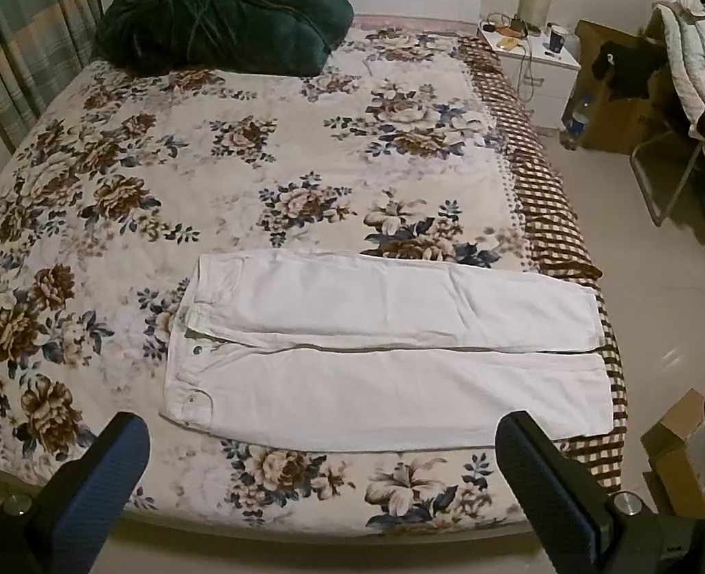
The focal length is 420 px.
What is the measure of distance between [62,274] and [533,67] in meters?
1.908

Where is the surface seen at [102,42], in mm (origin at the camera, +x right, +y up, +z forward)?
(-1010, 1015, 1280)

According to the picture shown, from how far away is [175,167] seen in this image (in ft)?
3.215

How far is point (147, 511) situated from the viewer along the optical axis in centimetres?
60.3

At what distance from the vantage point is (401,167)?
99.5cm

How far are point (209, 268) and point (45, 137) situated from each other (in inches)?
35.94

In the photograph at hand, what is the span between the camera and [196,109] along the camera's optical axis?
43.92 inches

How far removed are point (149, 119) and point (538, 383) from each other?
1236 mm

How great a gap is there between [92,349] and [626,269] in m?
1.885

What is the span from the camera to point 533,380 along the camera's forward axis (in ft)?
2.340

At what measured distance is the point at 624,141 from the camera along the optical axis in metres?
1.807

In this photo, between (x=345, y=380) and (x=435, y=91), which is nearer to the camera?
(x=345, y=380)

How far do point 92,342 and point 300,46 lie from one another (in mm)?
1066

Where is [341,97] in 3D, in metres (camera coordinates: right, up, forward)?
(-0.028, 0.562, 1.159)

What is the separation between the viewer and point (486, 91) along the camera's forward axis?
4.015 ft

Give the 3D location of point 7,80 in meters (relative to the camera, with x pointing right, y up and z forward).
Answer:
(-1.262, 0.778, 1.016)

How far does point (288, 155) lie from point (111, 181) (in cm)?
47.9

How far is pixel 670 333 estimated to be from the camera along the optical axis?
1.357m

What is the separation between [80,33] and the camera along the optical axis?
53.89 inches

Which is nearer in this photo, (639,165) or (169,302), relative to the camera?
(169,302)

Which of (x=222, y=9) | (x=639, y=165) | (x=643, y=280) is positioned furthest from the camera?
(x=639, y=165)

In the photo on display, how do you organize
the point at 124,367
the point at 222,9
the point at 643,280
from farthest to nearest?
the point at 643,280 → the point at 222,9 → the point at 124,367

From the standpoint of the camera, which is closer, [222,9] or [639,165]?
[222,9]
